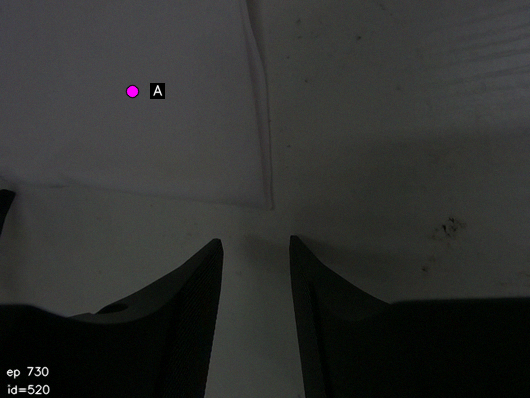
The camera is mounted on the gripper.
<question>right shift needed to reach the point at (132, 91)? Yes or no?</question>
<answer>no</answer>
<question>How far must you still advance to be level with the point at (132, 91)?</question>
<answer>3.9 inches</answer>
